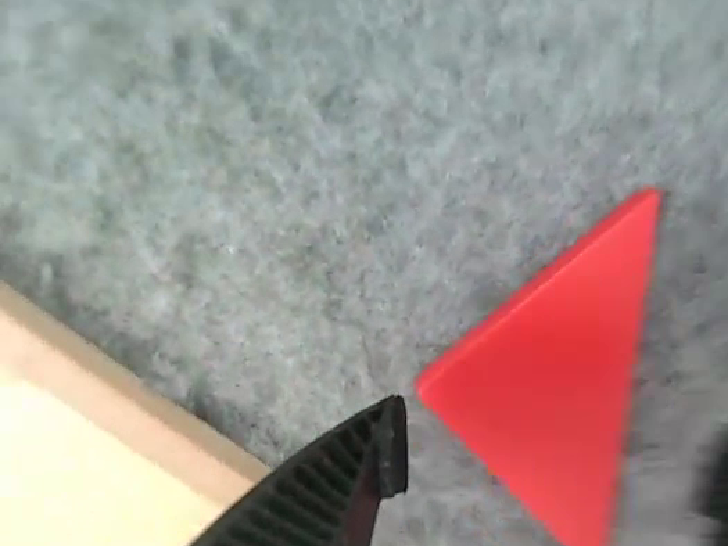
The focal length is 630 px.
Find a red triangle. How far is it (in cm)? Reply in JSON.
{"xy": [531, 388], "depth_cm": 15.5}
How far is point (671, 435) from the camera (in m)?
0.169
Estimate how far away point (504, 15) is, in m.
0.133
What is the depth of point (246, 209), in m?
0.142
